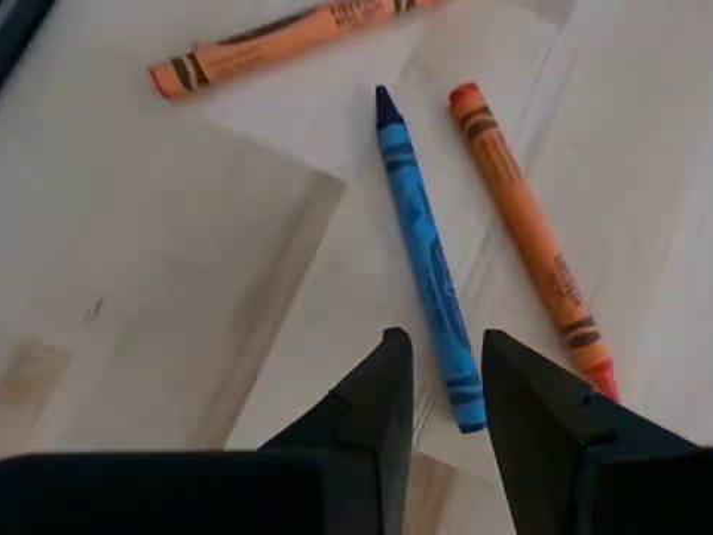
Input: Give the pixel coordinates of the blue crayon.
Output: (430, 268)
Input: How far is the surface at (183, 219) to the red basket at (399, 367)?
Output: Can't see any red basket.
